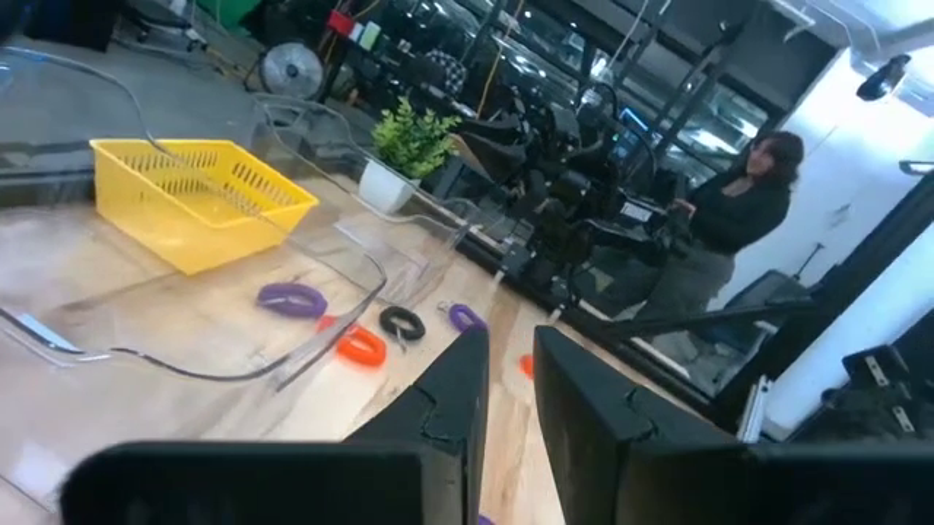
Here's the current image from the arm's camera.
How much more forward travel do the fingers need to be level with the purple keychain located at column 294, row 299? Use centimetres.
28.9
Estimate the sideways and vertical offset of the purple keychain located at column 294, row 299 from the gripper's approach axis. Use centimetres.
left by 16.8, down by 11.6
